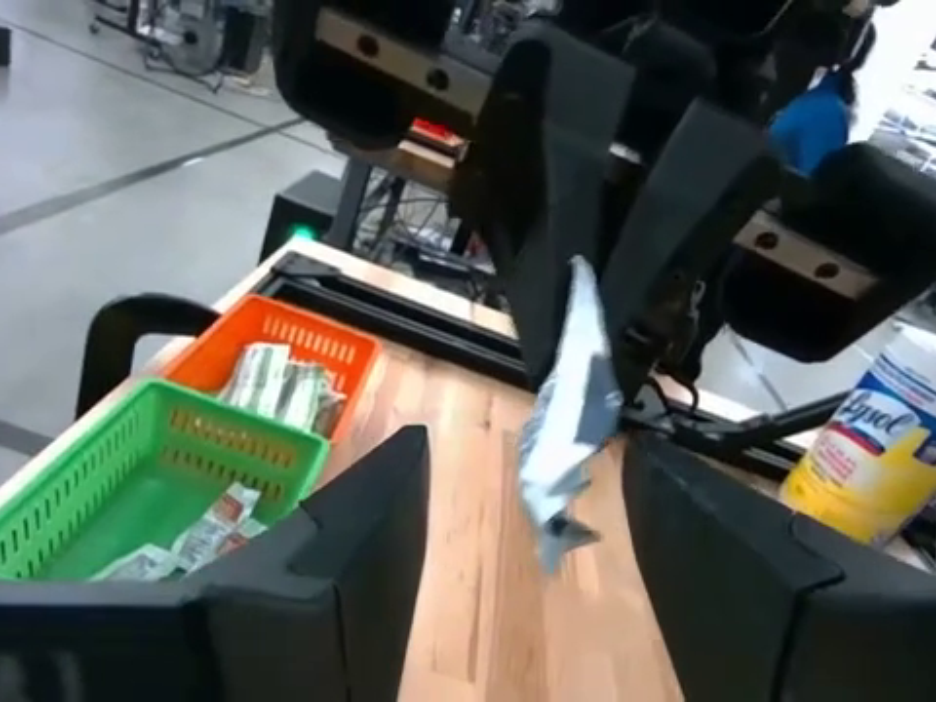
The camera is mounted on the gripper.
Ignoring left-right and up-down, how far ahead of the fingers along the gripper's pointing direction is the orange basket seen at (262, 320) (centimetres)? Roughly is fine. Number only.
38
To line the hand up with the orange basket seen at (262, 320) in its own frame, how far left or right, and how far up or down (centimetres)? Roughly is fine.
left: 18; down: 9
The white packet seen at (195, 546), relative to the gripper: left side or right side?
left
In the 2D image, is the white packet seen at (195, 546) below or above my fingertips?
Below
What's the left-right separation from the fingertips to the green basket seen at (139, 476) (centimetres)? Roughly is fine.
left: 21
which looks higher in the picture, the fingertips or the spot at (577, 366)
The spot at (577, 366)
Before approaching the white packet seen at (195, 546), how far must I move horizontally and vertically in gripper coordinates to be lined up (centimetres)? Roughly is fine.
left: 16; down: 15
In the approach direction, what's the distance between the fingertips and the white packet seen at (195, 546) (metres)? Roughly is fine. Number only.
0.18
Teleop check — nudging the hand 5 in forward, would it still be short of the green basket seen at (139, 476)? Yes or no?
Yes
